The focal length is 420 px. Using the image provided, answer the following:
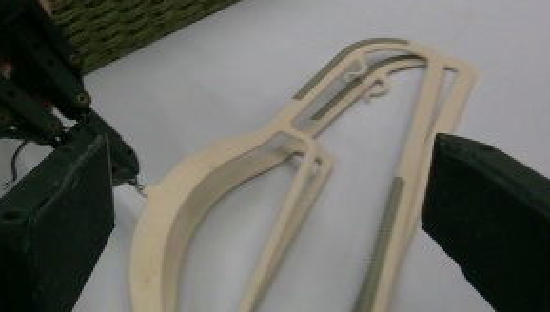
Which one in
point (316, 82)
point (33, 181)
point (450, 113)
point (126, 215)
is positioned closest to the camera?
point (33, 181)

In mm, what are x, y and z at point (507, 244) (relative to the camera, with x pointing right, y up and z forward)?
(43, -16, 82)

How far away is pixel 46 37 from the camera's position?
0.195 m

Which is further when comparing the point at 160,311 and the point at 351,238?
the point at 351,238

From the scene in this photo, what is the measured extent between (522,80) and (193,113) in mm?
238

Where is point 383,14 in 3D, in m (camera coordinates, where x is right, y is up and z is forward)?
(0.097, 0.129, 0.378)

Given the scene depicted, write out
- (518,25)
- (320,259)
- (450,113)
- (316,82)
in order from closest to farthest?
(320,259), (450,113), (316,82), (518,25)

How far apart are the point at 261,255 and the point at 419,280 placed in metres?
0.079

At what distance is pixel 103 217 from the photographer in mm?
91

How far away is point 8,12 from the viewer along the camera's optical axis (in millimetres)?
178

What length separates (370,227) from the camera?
0.237 metres

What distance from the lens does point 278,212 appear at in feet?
0.803

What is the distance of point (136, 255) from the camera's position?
0.709 ft

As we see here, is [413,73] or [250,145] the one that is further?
[413,73]

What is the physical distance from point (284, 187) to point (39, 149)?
0.605ft

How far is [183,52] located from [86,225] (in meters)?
0.300

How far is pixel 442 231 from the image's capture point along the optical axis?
10.0 centimetres

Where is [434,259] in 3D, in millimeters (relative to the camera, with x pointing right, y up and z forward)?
(81, -52, 223)

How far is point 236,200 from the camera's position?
251mm

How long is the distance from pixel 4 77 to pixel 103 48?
177mm

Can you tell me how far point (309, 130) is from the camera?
284mm

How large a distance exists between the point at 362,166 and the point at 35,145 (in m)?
0.235

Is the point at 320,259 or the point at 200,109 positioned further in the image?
the point at 200,109
